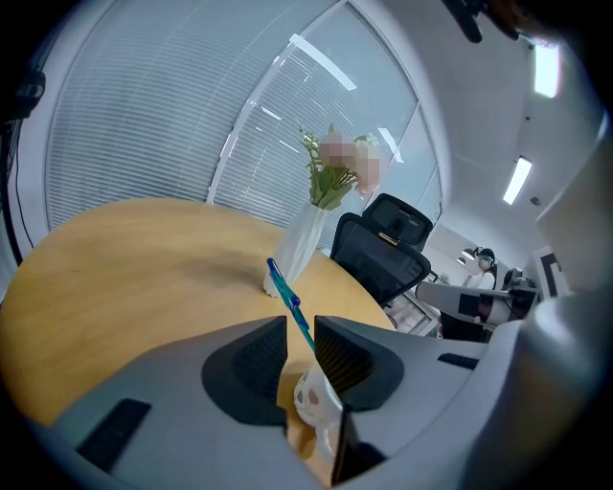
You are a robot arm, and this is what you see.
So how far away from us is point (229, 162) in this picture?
Around 59.7 cm

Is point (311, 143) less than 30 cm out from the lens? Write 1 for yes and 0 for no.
1

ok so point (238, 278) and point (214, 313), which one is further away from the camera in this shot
Point (238, 278)

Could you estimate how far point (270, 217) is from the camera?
Around 85.7 cm

